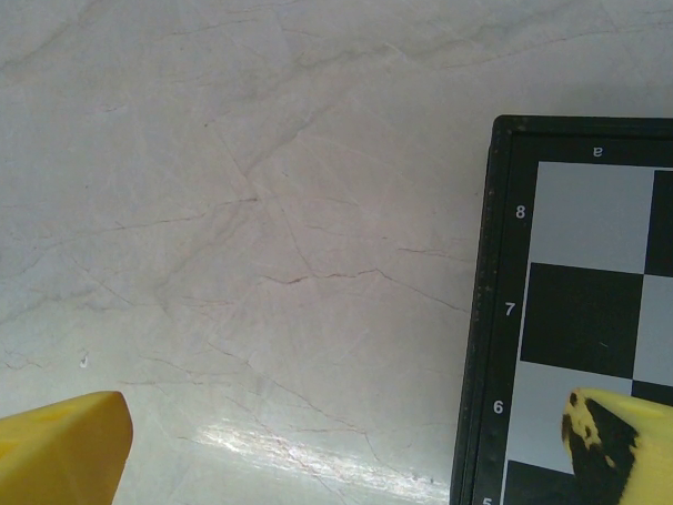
Prompt: I'm trying to tell which is farther from the camera, the checkerboard at pixel <588, 292> or the spot at <370, 359>.
Response: the spot at <370, 359>

Prompt: Can you tell if the spot at <613, 134> is more than 30 centimeters away from the camera? (Y/N)
Response: N

Prompt: Depth to the spot at <183, 422>, please. Report lengths in centimetres.
Response: about 26.3 centimeters

Prompt: Camera distance of the spot at <601, 261>? Report lengths in centimetres.
Response: about 16.6 centimeters

Prompt: distance from camera to the spot at <443, 282>? Report lengths in centimetres.
Response: about 22.3 centimeters

